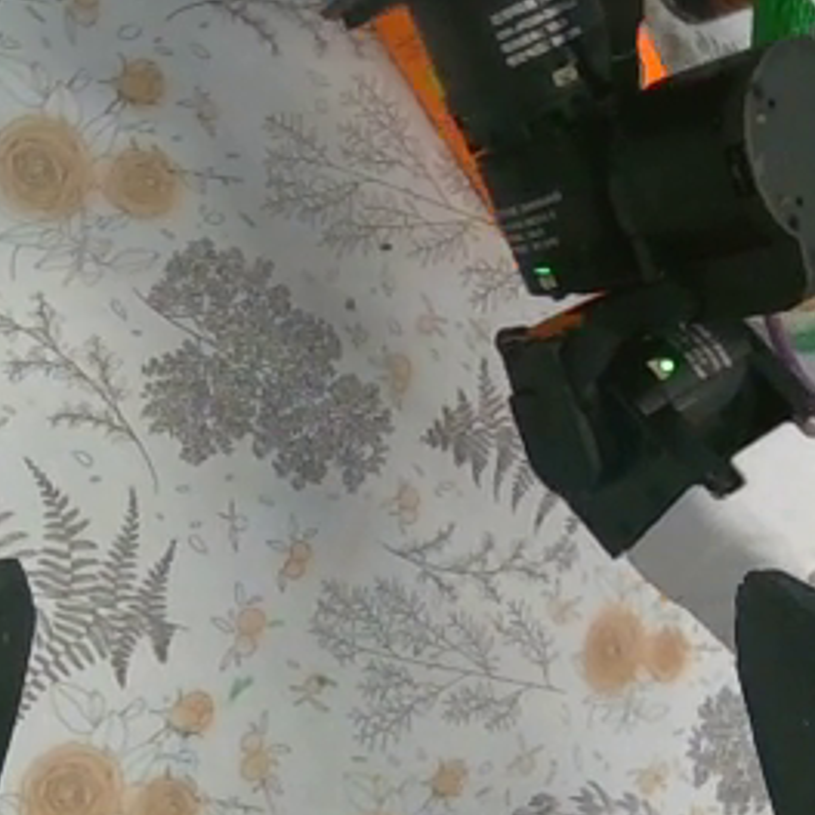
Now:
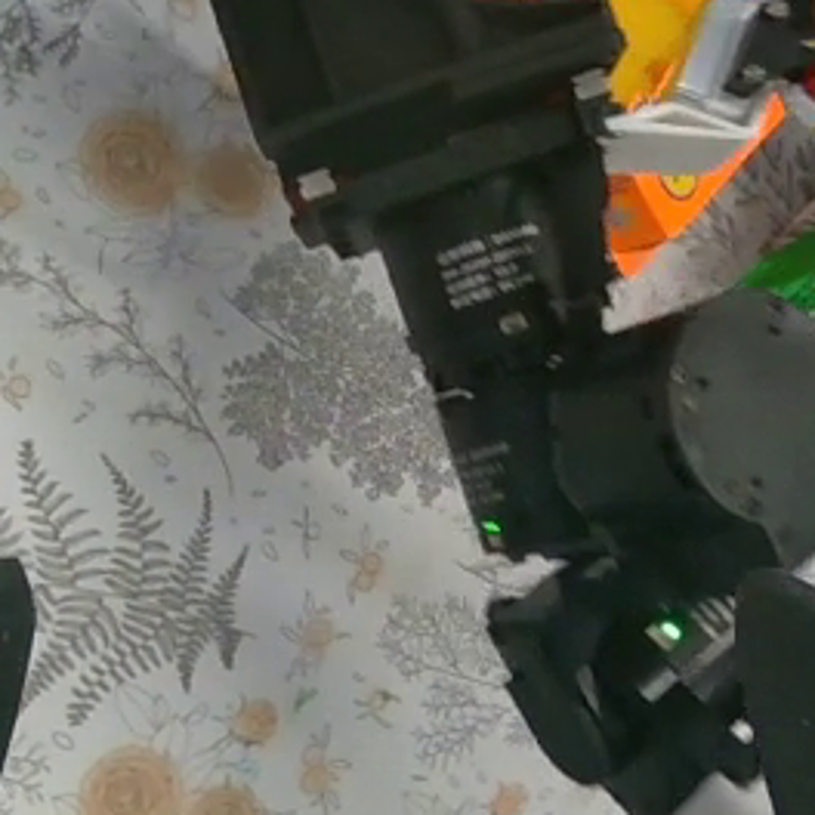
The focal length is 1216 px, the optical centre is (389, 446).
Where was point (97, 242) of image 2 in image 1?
[8, 248]
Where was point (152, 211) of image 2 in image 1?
[62, 216]
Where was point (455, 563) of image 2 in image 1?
[383, 547]
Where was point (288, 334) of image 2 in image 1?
[205, 331]
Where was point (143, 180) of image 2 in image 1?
[52, 186]
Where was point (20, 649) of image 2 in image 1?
on the gripper
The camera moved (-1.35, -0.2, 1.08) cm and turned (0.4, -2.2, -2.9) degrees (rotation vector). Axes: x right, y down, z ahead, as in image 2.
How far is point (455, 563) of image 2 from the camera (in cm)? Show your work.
Match in image 1: (383, 547)
Lens distortion: small
Without the rotation = (383, 547) rotated by (-0.4, 2.2, 2.9) degrees = (424, 556)
Disparity in x = 424 − 455 = -31 px
Pixels from centre = 424 − 389 = 35 px
Depth = (focal length × move right − pixels from centre × move ahead) ÷ disparity = (1216 × (-1.35) − 35 × 1.08) ÷ (-31) = (-1641.6 − 37.8) ÷ (-31) = -1679.4 ÷ (-31) = 54.2 cm
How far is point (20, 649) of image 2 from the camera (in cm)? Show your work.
Match in image 1: it moves with the camera, so can't triangulate
Depth ≈ 14.8 cm
